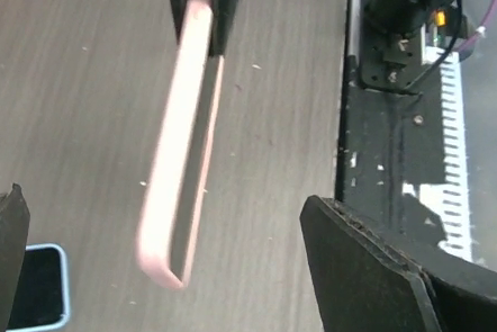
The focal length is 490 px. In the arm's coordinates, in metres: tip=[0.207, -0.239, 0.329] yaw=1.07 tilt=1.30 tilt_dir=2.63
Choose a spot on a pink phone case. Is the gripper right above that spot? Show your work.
Pink phone case: pixel (192, 64)
Spot straight below the gripper: (167, 236)
Offset right in the image ≈ 0.011 m
Offset up in the image ≈ 0.074 m
Image right, in the arm's axes = (cos(yaw), sin(yaw)) = (cos(1.07), sin(1.07)) = (0.480, 0.877)
Image up, in the arm's axes = (-sin(yaw), cos(yaw)) = (-0.877, 0.480)
Move = offset right × image right + offset up × image up = 0.011 × (0.480, 0.877) + 0.074 × (-0.877, 0.480) = (-0.060, 0.045) m
Goal = tip + move = (0.207, -0.239) + (-0.060, 0.045) = (0.147, -0.194) m
Distance to move = √((-0.060)² + 0.045²) = 0.075 m
Lined up (within 0.02 m)? 0.075 ≥ 0.02, so no
